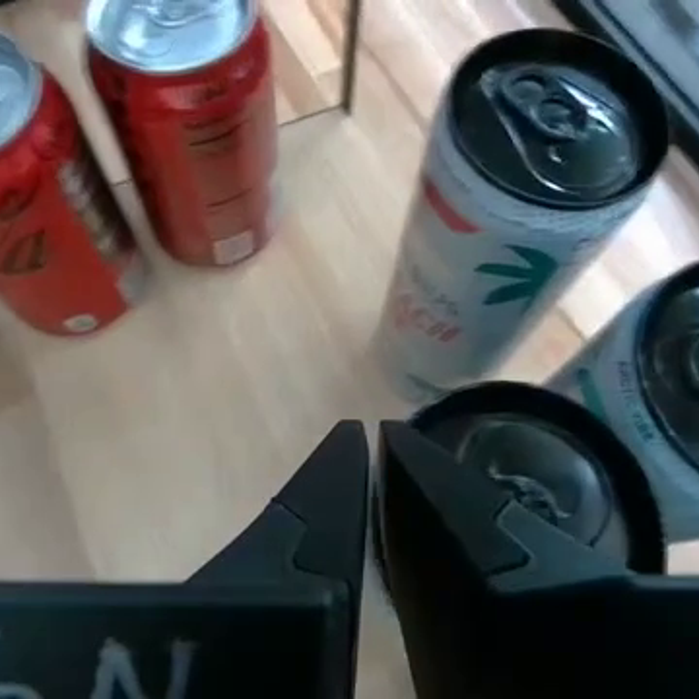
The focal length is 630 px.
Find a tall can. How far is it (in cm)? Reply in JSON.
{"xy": [181, 74], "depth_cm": 19.6}
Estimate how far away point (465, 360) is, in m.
0.222
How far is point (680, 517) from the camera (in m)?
0.129
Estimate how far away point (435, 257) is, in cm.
17.9
